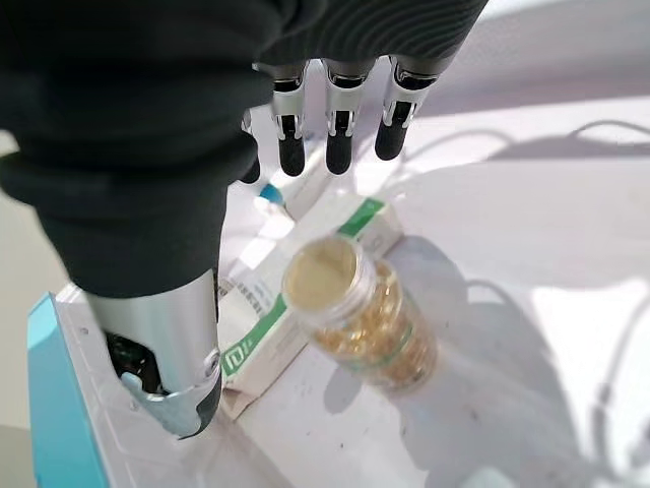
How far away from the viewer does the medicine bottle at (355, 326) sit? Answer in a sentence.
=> The depth of the medicine bottle at (355, 326) is 14.3 cm.
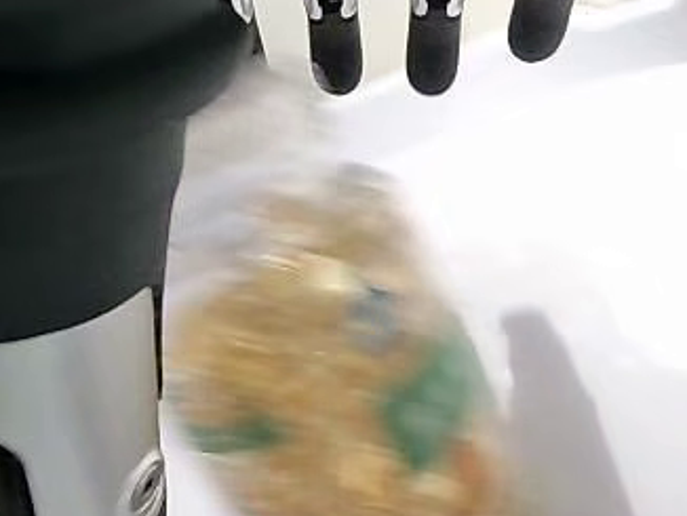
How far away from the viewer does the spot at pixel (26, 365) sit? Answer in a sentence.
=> The depth of the spot at pixel (26, 365) is 6.5 cm.
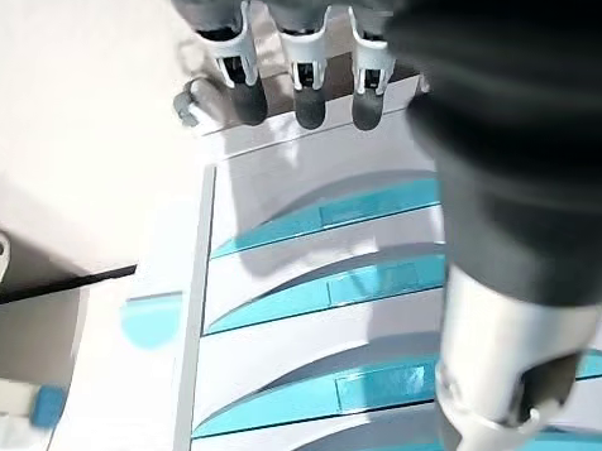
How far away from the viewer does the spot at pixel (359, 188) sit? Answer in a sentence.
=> The depth of the spot at pixel (359, 188) is 55.6 cm.
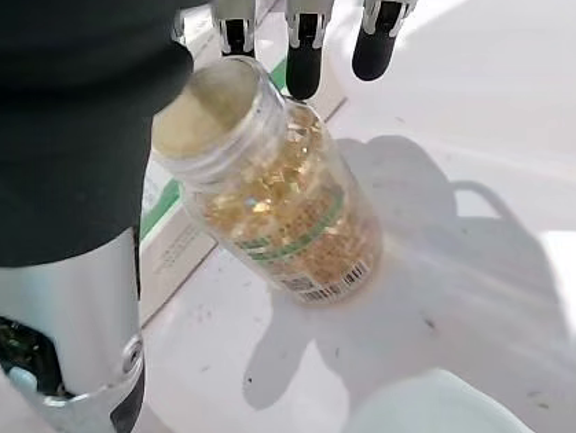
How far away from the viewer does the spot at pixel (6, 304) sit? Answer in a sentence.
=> The depth of the spot at pixel (6, 304) is 6.2 cm.
